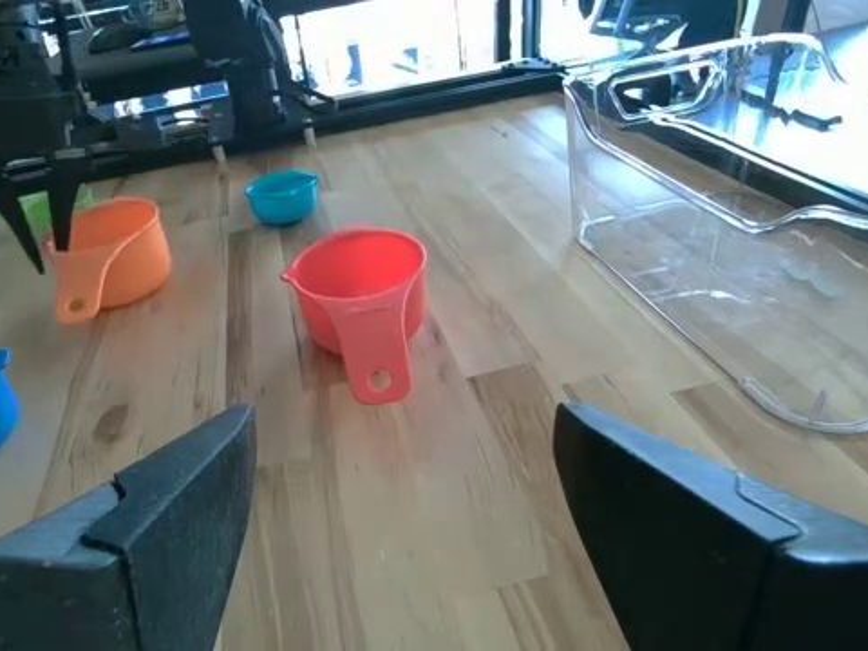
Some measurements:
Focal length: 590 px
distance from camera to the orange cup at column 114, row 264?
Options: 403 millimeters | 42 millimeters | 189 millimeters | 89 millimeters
403 millimeters
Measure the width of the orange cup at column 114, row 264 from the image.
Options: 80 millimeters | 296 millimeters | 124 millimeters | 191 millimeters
80 millimeters
